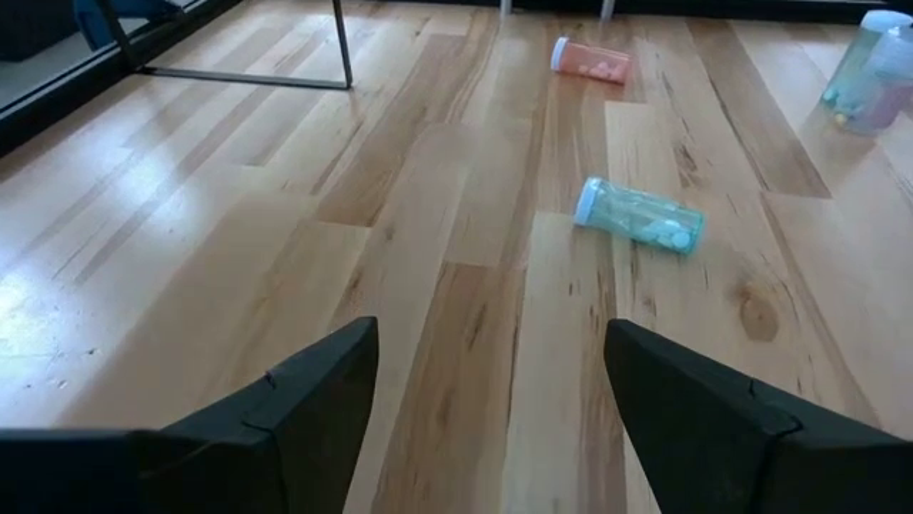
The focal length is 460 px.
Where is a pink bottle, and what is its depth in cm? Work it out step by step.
Pixel: (597, 63)
Endpoints: (554, 52), (627, 70)
Size in the image = √((627 − 554)² + (70 − 52)²) = 75 px
True size ≈ 6.1 cm
Depth = focal length × true size ÷ size in the image = 460 × 6.1 ÷ 75 = 37.4 cm
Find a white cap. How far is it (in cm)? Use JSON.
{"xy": [562, 40], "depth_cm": 38.0}
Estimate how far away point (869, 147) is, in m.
0.307
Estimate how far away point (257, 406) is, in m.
0.064
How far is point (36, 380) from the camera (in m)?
0.195
